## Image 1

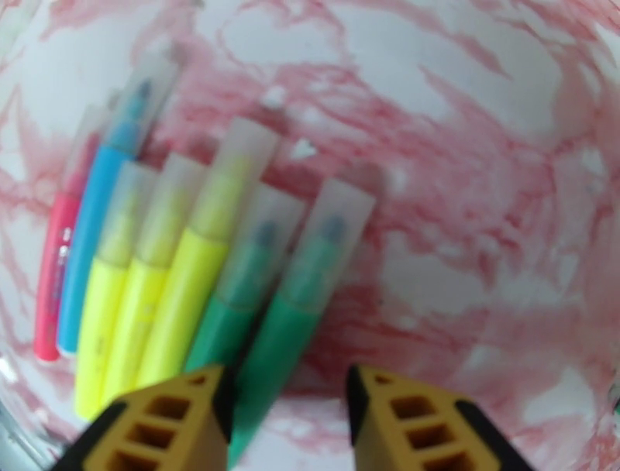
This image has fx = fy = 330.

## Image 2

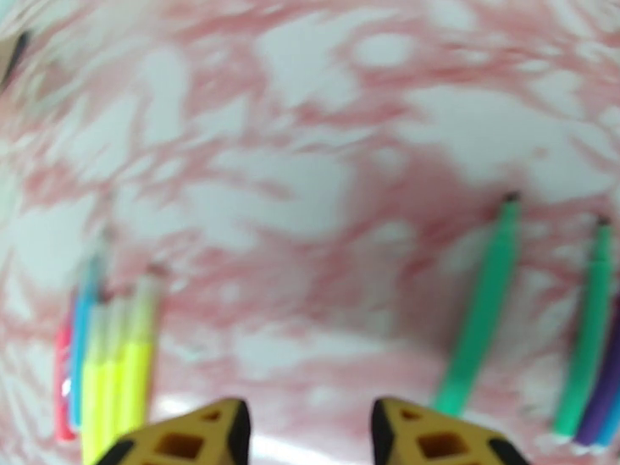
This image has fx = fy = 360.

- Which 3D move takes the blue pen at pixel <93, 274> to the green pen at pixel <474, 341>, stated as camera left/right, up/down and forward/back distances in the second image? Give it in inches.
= right: 8.3; down: 1.0; back: 1.5
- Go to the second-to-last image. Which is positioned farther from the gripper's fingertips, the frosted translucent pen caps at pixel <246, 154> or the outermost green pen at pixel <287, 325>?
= frosted translucent pen caps
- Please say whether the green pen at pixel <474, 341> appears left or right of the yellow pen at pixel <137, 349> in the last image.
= right
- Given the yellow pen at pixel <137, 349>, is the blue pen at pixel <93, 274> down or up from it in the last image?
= up
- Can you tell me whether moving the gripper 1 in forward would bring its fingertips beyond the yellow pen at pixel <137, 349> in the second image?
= no
